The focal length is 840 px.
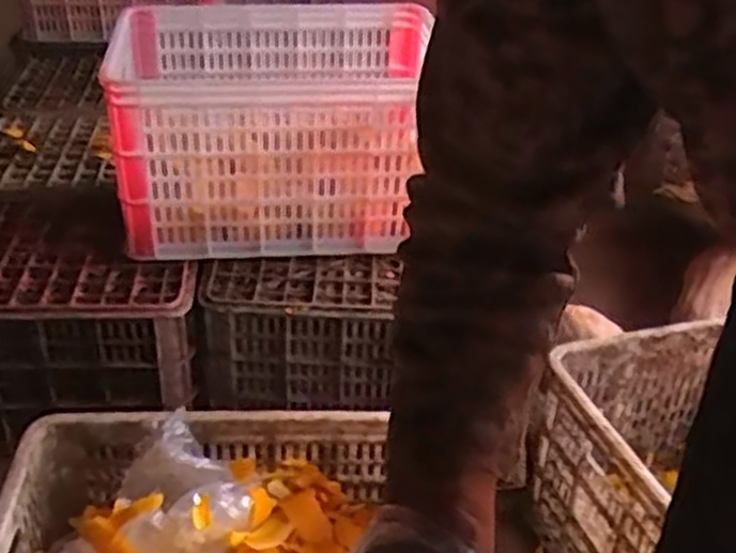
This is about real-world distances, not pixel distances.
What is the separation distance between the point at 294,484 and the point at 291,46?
2.587ft

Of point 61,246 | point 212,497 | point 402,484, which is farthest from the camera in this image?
point 61,246

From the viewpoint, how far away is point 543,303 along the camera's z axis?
1.391 ft

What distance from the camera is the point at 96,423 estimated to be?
102.8 cm

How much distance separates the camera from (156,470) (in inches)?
40.95

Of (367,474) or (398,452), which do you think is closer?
(398,452)

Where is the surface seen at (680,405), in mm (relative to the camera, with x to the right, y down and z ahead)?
(484, 200, 1318)

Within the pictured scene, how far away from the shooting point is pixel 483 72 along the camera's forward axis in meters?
0.342

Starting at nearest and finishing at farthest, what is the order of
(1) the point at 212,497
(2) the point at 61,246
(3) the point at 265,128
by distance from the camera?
1. (1) the point at 212,497
2. (3) the point at 265,128
3. (2) the point at 61,246

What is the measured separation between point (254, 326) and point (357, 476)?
283mm

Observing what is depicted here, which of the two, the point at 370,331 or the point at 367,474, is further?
the point at 370,331

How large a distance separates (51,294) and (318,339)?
1.328 ft

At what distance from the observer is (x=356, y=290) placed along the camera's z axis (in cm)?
128.9

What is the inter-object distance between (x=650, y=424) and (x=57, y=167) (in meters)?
1.169

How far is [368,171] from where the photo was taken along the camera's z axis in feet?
4.184

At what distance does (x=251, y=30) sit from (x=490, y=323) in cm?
121.2

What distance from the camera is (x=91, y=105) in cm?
191.4

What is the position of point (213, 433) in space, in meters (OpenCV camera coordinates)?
(-0.197, 0.200, 1.063)

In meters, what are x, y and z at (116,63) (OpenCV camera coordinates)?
(-0.380, -0.321, 1.249)

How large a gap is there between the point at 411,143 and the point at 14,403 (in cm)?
75.1

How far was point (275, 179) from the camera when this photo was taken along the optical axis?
1271 mm

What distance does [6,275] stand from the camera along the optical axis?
4.197 ft

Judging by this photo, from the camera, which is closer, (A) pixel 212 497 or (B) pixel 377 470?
(A) pixel 212 497
